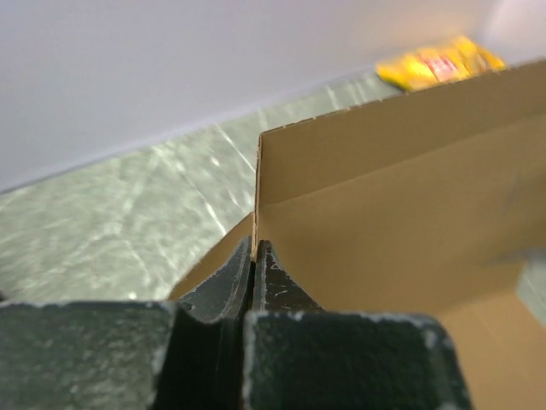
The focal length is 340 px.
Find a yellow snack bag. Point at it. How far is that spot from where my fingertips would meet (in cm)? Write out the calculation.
Where the fingertips would meet: pixel (258, 247), depth ≈ 14.9 cm
Yellow snack bag: pixel (457, 60), depth ≈ 63.9 cm
Ahead = object depth - fingertip depth = 63.9 - 14.9 = 49.0 cm
Right of the fingertips ≈ 36.5 cm
Down from the fingertips ≈ -30.1 cm
Straight-line distance = sqrt(ahead^2 + right^2 + down^2) = sqrt(49.0^2 + 36.5^2 + (-30.1)^2) = 68.1 cm
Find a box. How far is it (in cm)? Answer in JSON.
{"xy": [401, 204], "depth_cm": 22.5}
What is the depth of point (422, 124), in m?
0.190
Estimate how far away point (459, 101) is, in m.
0.189
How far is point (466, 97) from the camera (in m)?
0.189
